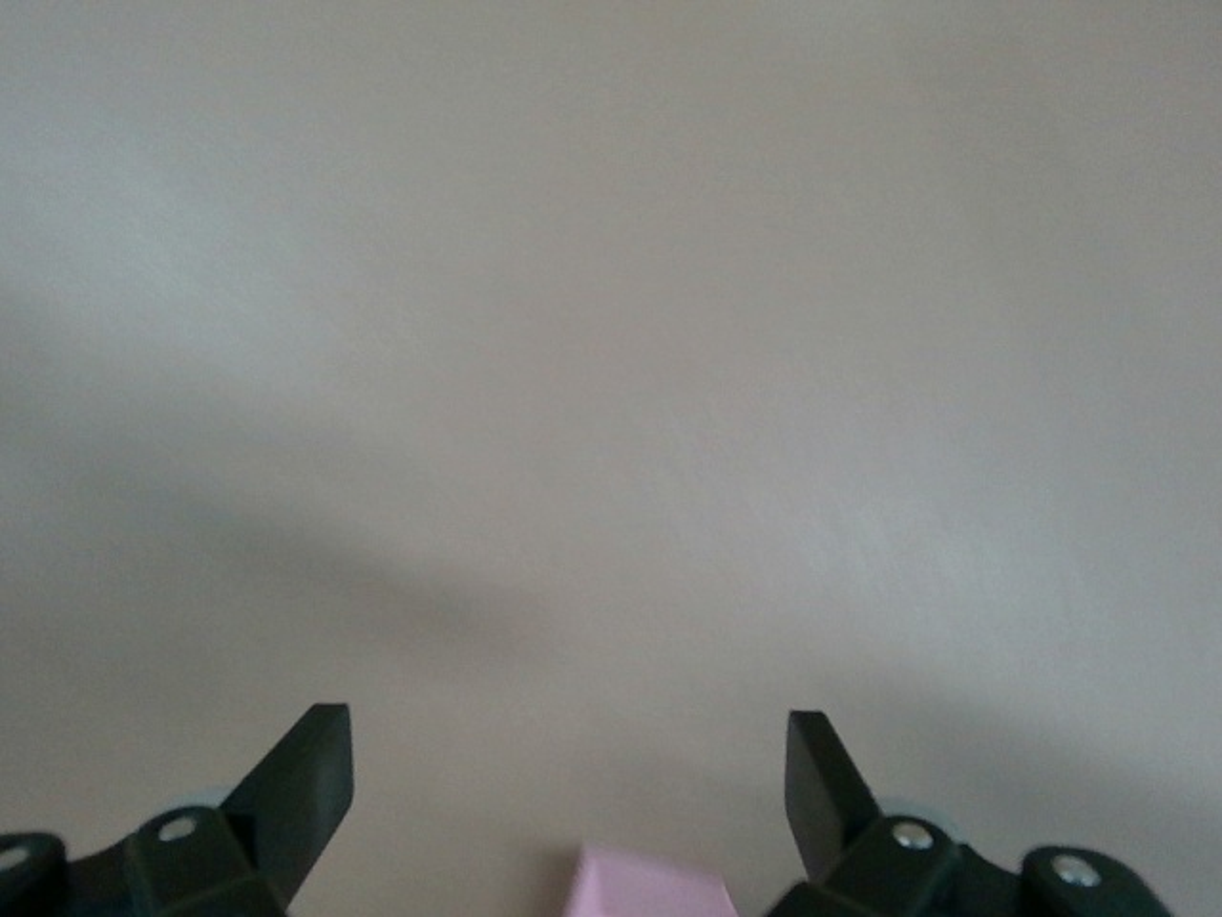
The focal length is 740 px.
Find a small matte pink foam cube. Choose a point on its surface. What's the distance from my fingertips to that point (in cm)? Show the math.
Where the fingertips would meet: pixel (570, 746), depth ≈ 16.4 cm
Small matte pink foam cube: pixel (652, 887), depth ≈ 32.9 cm
Forward = object depth - fingertip depth = 32.9 - 16.4 = 16.5 cm
Right of the fingertips ≈ 2.6 cm
Down from the fingertips ≈ 12.6 cm
Distance = √(forward² + right² + down²) = √(16.5² + 2.6² + 12.6²) = 20.9 cm
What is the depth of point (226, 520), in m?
0.320
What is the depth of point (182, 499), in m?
0.319
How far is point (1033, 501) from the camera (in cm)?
35.4
